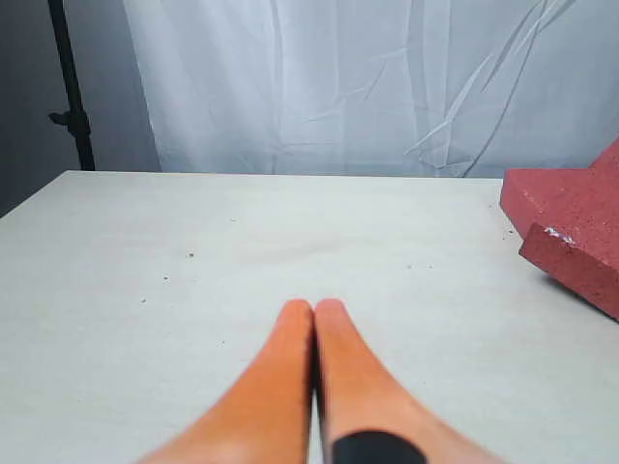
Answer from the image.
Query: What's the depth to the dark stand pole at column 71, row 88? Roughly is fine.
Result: About 71 centimetres.
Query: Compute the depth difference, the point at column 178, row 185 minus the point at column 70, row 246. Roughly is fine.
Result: 15 centimetres.
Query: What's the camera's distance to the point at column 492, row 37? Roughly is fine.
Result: It's about 63 centimetres away.
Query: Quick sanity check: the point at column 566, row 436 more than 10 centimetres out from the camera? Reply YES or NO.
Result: YES
